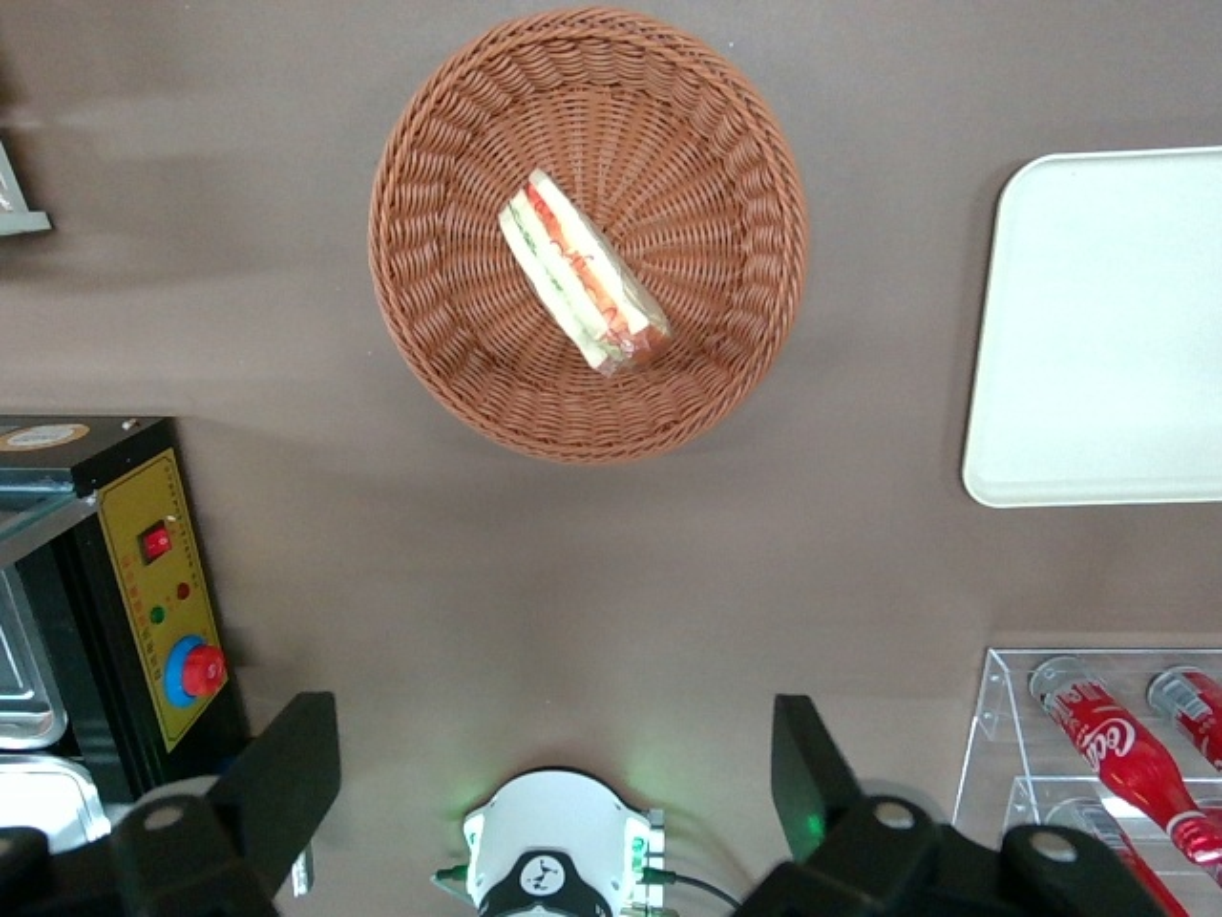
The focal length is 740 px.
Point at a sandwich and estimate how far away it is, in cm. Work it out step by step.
Pixel: (581, 272)
Edge pixels: (541, 303), (609, 248)
Size in the image = √((609 − 541)² + (303 − 248)²) = 87 px
Actual size ≈ 5.5 cm
Distance from the camera = focal length × actual size ÷ size in the image = 740 × 5.5 ÷ 87 = 46.8 cm
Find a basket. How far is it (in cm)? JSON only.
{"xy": [461, 327], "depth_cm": 55.8}
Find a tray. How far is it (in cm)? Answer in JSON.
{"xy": [1106, 327], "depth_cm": 55.4}
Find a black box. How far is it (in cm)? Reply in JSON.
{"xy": [163, 593], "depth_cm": 59.2}
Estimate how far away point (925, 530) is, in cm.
62.3
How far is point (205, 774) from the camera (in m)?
0.651
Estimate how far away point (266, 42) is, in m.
0.505
